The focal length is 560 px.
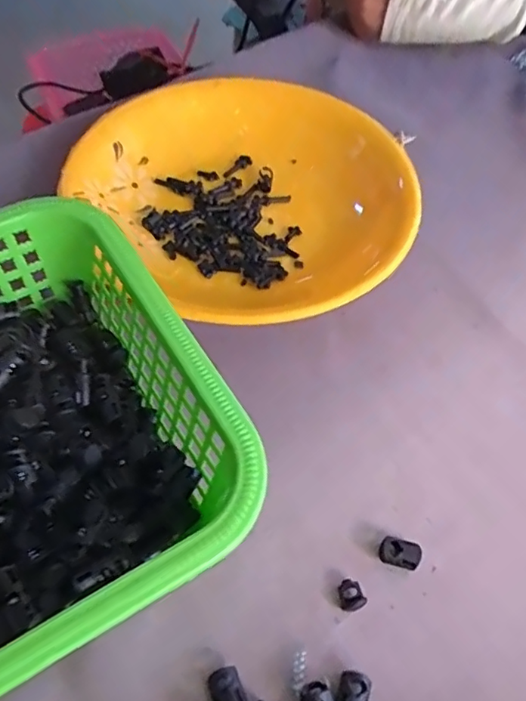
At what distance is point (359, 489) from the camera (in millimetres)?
318

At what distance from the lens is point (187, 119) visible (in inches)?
17.53

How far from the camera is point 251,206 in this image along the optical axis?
41.9cm

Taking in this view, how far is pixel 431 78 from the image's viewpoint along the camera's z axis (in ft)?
1.809

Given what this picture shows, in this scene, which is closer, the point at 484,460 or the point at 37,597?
the point at 37,597

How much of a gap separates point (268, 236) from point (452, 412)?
0.575 ft

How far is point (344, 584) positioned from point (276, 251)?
22.3 cm

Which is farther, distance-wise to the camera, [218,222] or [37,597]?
[218,222]

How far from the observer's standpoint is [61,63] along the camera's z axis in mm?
793

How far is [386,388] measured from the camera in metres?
0.356

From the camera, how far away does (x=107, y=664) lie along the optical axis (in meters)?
0.256

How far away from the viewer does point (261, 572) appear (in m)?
0.286

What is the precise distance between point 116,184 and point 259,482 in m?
0.271

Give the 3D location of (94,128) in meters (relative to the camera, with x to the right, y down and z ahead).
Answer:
(-0.124, -0.164, 0.415)

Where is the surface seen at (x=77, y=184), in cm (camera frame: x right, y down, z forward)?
(-12.8, -11.4, 38.5)

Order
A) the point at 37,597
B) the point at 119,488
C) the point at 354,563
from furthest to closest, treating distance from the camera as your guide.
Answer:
1. the point at 354,563
2. the point at 119,488
3. the point at 37,597

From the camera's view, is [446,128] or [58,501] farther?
[446,128]

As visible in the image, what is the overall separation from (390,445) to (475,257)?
16.8cm

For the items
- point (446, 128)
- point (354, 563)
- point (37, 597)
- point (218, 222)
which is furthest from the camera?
point (446, 128)

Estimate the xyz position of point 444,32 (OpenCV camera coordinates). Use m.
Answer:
(0.162, -0.285, 0.500)

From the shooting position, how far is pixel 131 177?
41.8cm

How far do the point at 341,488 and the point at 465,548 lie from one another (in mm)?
72
